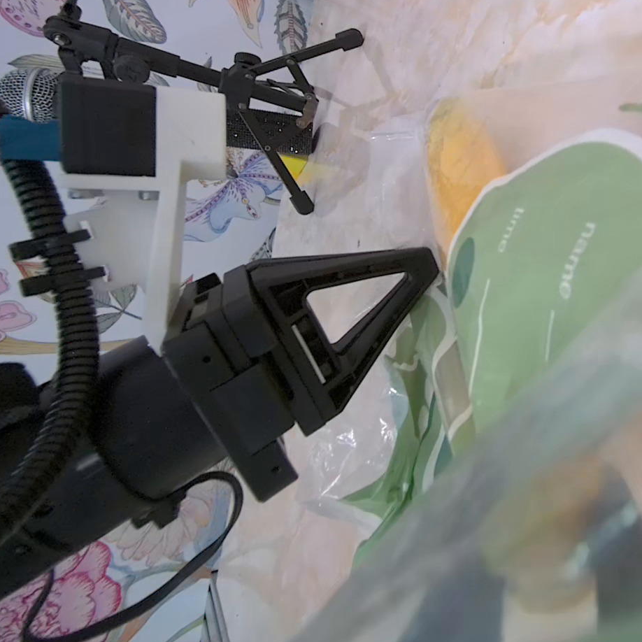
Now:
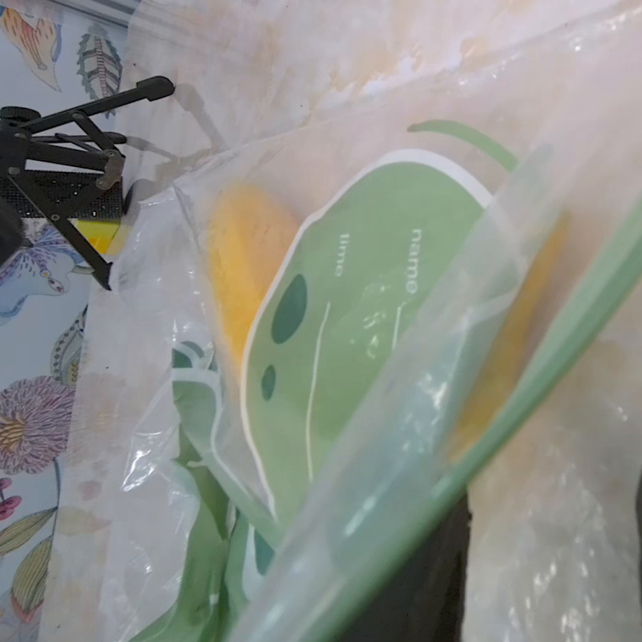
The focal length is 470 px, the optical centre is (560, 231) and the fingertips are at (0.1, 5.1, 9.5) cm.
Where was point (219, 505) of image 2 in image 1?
[417, 409]
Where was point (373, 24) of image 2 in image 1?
out of view
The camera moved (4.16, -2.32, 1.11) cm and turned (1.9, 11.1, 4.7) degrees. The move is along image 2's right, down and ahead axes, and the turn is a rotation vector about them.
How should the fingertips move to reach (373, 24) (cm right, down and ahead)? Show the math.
Match in image 1: out of view, so can't triangulate
Depth ≈ 19.4 cm
Right of the camera ≈ -7.7 cm
Down from the camera ≈ -7.9 cm
From the fingertips = (right, down, depth) - fingertips = (-7.7, -7.9, 19.4) - (0.1, 5.1, 9.5) = (-7.8, -13.0, 9.9) cm
If I closed now, would that point be between the fingertips? no
